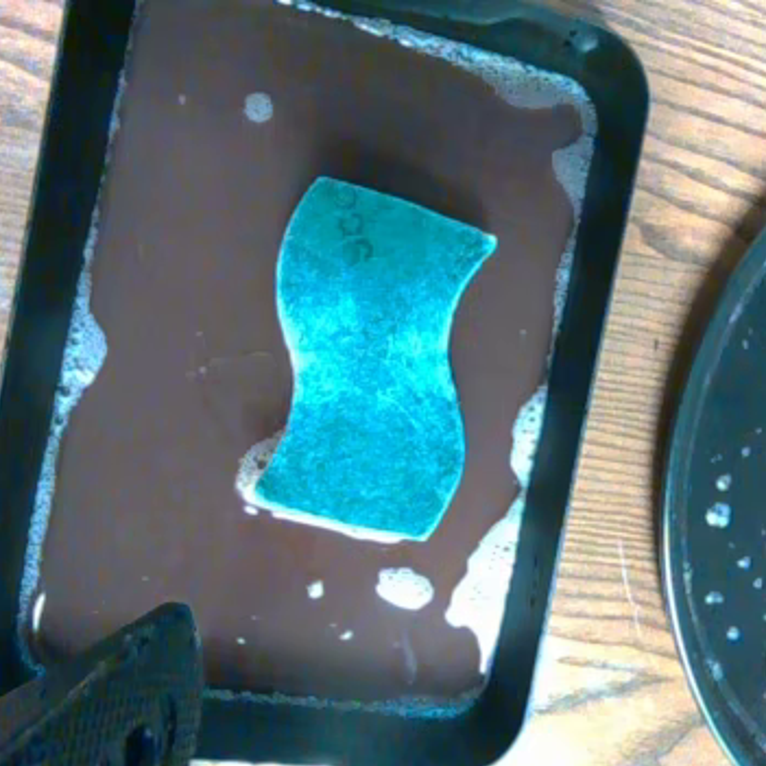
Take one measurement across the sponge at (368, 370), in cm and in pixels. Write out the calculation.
Physical span ≈ 11.8 cm
Opposite edges: (344, 531), (395, 197)
Apparent span = √((395 - 344)² + (531 - 197)²) = 338 px
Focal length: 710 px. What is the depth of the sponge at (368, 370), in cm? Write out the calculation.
Distance from the camera = focal length · physical span / apparent span = 710 · 11.8 / 338 = 24.8 cm
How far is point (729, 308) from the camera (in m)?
0.296
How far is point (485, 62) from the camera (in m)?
0.274
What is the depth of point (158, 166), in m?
0.251
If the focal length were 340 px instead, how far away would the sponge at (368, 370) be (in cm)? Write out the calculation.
Distance from the camera = focal length · physical span / apparent span = 340 · 11.8 / 338 = 11.9 cm
